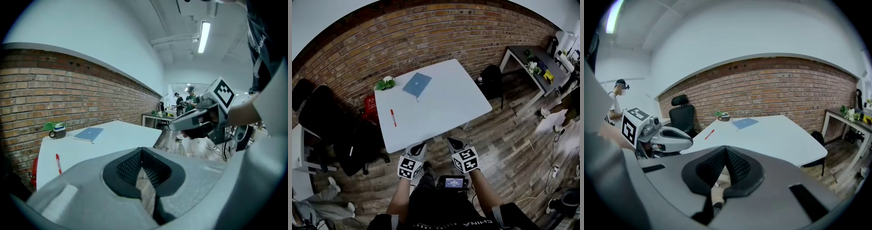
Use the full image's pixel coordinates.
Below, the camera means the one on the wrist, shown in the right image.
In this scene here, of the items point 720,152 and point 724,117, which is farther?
point 724,117

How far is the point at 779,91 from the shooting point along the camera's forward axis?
679 millimetres

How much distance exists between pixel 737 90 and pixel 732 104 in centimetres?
19.5

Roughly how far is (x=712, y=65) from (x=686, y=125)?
3.271ft

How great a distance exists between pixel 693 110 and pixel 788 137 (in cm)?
124.9

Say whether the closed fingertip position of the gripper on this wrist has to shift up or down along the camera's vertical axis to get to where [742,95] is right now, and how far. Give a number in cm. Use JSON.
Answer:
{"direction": "up", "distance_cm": 28.0}

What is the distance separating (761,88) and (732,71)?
1.394 feet

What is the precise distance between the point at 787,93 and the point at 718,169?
3.269 feet

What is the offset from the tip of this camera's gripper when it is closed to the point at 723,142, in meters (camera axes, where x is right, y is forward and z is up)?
(-0.012, 0.291, -0.127)

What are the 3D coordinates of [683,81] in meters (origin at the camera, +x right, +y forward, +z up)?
(-0.806, 1.081, 0.604)

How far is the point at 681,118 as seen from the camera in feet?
3.46

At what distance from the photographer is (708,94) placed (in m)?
0.98

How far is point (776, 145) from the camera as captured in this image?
0.940ft

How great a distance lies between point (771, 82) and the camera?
26.98 inches

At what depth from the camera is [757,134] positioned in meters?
0.42

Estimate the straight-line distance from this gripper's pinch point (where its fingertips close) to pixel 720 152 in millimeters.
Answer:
14

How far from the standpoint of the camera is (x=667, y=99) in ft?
4.53

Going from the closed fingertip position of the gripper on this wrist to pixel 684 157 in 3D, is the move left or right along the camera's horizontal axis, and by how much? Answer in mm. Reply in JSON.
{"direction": "left", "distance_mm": 40}

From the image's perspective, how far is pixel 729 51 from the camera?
2.037 feet

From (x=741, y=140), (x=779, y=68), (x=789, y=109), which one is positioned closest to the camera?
(x=741, y=140)

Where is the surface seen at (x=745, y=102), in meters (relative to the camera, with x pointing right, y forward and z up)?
(0.242, 0.845, 0.142)

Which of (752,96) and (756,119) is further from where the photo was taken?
(752,96)

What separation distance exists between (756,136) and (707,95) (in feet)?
2.90

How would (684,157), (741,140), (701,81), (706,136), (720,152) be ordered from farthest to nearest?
(701,81) > (706,136) > (741,140) > (720,152) > (684,157)

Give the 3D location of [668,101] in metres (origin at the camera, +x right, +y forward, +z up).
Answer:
(-1.465, 1.389, 0.301)

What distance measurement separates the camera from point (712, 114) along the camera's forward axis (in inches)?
41.08

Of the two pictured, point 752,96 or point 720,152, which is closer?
point 720,152
